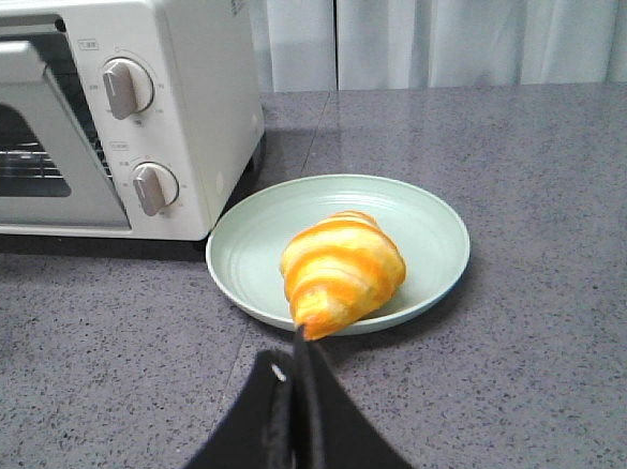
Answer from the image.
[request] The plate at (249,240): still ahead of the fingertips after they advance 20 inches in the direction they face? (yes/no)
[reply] no
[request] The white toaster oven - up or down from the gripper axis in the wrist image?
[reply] up
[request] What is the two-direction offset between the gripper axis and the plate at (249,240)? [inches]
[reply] 1.2 inches to the left, 3.1 inches down
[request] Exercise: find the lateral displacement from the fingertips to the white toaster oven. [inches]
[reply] 5.0 inches to the left
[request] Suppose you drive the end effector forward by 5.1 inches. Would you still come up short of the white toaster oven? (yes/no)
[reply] yes
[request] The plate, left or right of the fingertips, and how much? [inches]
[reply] 1.2 inches to the left
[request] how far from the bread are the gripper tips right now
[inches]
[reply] 8.0 inches
